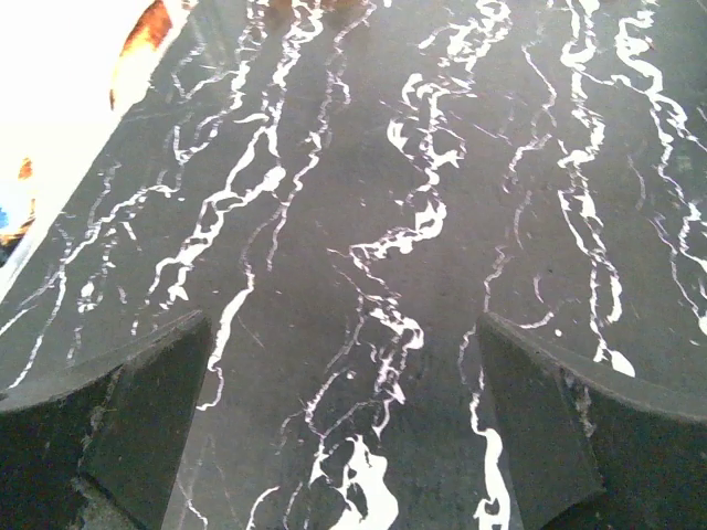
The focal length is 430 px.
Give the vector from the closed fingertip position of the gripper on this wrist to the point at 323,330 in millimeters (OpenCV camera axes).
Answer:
(-11, 14, 79)

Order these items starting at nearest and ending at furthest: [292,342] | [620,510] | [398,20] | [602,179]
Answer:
[620,510] < [292,342] < [602,179] < [398,20]

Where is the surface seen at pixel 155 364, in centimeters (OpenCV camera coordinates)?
(-4.7, 2.4, 10.8)

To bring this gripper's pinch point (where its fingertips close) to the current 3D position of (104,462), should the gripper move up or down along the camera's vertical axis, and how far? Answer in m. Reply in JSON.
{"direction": "down", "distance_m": 0.020}

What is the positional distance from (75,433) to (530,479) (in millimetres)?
102

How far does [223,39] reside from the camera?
0.377m

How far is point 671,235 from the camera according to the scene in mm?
236

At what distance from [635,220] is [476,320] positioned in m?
0.113

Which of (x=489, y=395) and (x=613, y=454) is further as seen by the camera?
(x=489, y=395)

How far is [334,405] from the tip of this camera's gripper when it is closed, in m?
0.076

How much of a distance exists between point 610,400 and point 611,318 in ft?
0.541

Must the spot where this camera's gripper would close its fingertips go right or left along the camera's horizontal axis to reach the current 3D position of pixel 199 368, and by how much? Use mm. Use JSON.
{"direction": "left", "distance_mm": 46}

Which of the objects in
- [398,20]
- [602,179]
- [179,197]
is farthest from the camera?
[398,20]

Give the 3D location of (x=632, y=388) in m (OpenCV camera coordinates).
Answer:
(0.056, 0.023, 0.083)

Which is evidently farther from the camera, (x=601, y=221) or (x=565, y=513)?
(x=601, y=221)

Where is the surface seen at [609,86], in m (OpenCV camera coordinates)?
(0.185, -0.128, 0.299)

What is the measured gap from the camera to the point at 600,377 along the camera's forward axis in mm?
90

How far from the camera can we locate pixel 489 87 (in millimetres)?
311

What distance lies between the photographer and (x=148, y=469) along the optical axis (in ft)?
0.343

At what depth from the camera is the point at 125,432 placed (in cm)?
9.4

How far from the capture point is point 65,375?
90 millimetres

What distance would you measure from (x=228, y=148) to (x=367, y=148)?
0.099 metres

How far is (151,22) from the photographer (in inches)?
17.19

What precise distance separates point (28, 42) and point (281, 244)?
26.4 centimetres

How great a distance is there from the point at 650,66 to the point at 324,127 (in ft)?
0.776

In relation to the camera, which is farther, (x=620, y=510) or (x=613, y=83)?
(x=613, y=83)

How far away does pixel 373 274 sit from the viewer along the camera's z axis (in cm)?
24.3
